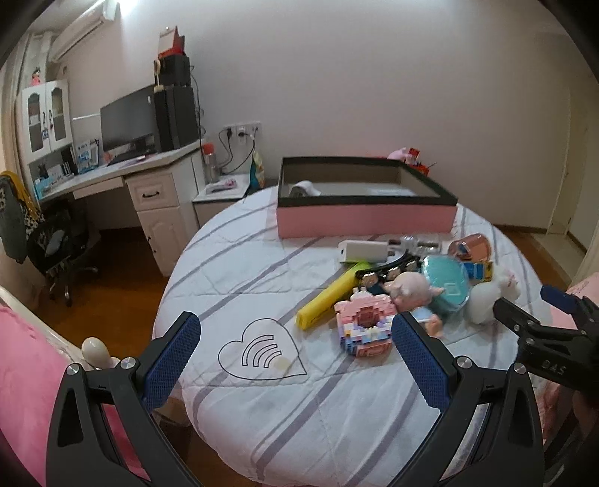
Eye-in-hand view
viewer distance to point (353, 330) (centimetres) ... 16.2
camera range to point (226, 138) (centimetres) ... 132.1
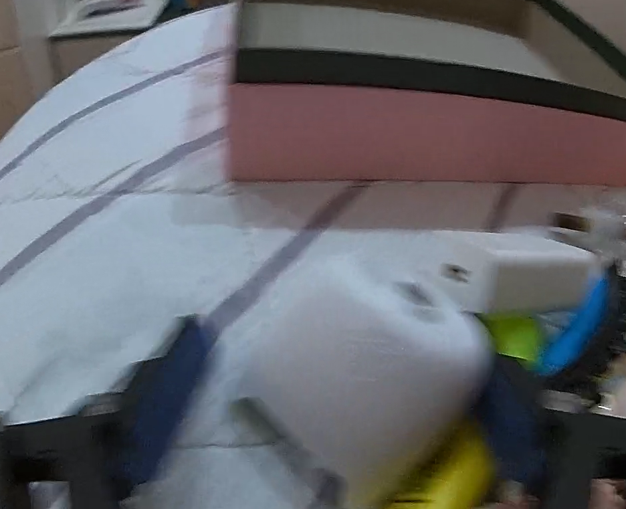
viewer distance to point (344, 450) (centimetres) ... 8.6
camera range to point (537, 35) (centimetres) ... 30.5
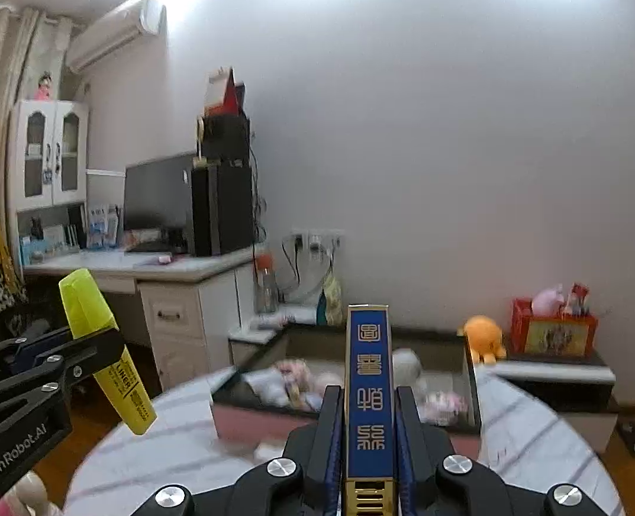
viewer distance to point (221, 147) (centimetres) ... 138.8
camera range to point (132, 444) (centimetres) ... 33.6
